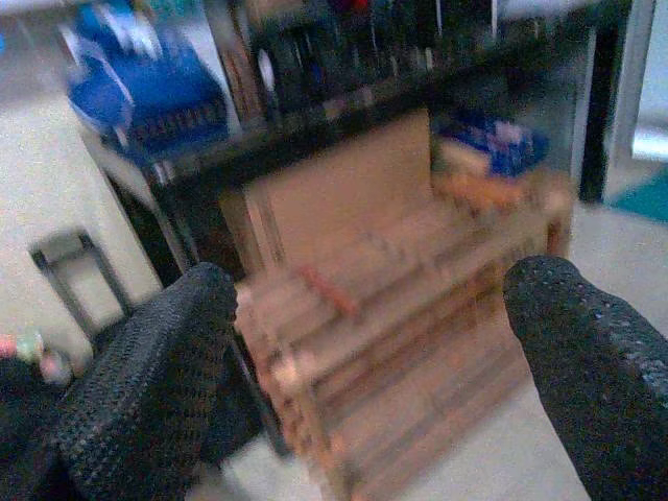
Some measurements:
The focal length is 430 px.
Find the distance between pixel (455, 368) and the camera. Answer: about 36.7 in
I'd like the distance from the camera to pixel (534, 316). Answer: about 3.5 in
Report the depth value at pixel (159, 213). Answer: about 24.4 in
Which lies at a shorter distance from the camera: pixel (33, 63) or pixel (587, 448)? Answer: pixel (587, 448)
